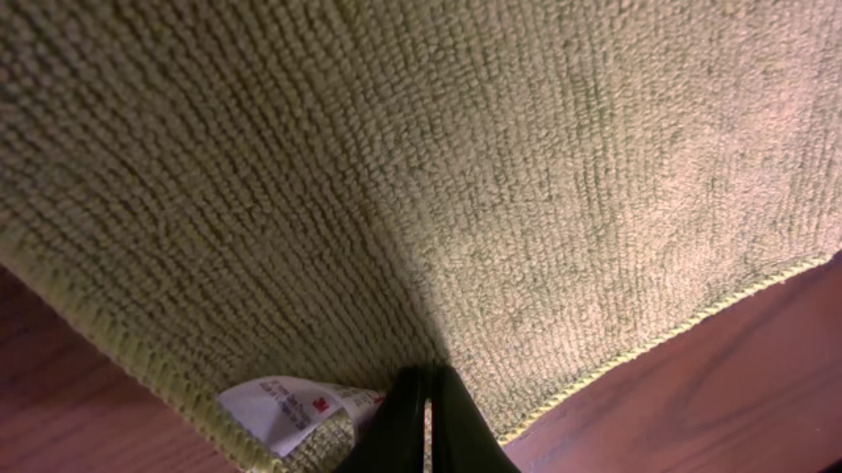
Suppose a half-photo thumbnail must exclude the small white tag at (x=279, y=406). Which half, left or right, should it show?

right

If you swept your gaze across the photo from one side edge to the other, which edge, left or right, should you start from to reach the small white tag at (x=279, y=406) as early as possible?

left

